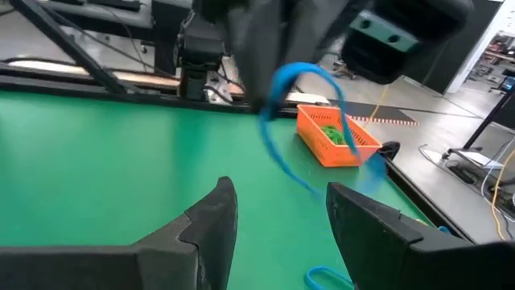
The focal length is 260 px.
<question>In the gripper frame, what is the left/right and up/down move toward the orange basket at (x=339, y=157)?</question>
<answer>right 12.7 centimeters and down 12.6 centimeters</answer>
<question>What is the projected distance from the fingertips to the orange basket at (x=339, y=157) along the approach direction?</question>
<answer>33.0 centimeters</answer>
